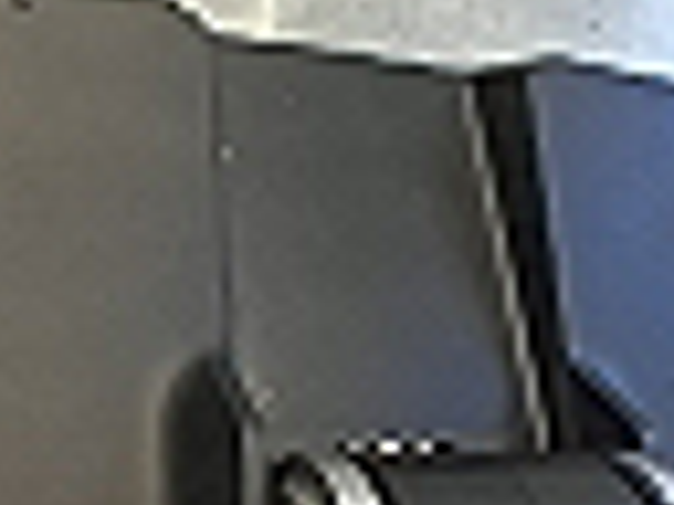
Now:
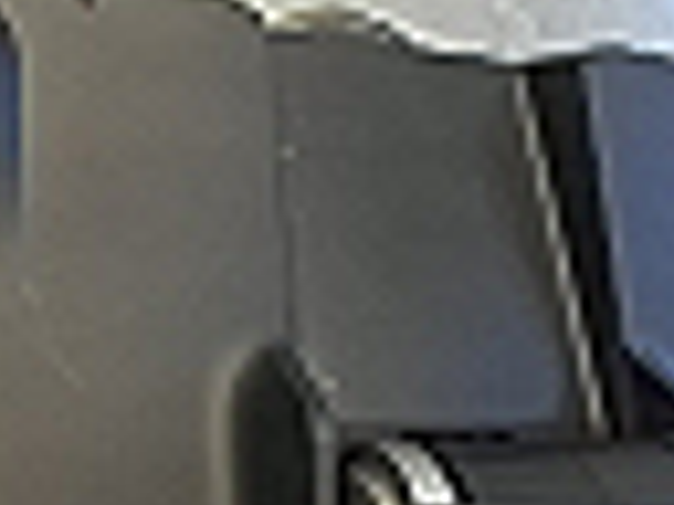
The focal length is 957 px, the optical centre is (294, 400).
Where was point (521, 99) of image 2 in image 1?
[468, 110]
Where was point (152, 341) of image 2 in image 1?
[84, 351]
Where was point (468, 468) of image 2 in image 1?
[396, 478]
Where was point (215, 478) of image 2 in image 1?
[147, 491]
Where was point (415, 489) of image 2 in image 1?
[342, 500]
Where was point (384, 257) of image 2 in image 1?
[326, 266]
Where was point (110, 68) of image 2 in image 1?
[44, 71]
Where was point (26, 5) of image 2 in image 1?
out of view
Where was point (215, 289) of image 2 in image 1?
[150, 298]
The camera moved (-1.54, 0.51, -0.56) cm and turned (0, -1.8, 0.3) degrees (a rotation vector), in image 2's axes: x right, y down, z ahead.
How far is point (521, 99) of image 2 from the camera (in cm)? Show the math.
In image 1: (468, 110)
Lens distortion: small
Corrected for the turn = (468, 110) rotated by (0, 1.8, -0.3) degrees = (498, 107)
Disparity in x = 498 - 521 = -23 px
Pixels from centre = 498 - 294 = 204 px
Depth = (focal length * move right - pixels from centre * move ahead) / disparity = (957 * (-1.54) - 204 * (-0.56)) / (-23) = (-1473.78 - (-114.24)) / (-23) = -1359.54 / (-23) = 59.1 cm
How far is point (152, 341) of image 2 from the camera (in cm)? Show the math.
In image 1: (84, 351)
Lens distortion: small
Corrected for the turn = (84, 351) rotated by (0, 1.8, -0.3) degrees = (115, 352)
Disparity in x = 115 - 152 = -37 px
Pixels from centre = 115 - 294 = -179 px
Depth = (focal length * move right - pixels from centre * move ahead) / disparity = (957 * (-1.54) - (-179) * (-0.56)) / (-37) = (-1473.78 - 100.24) / (-37) = -1574.02 / (-37) = 42.5 cm
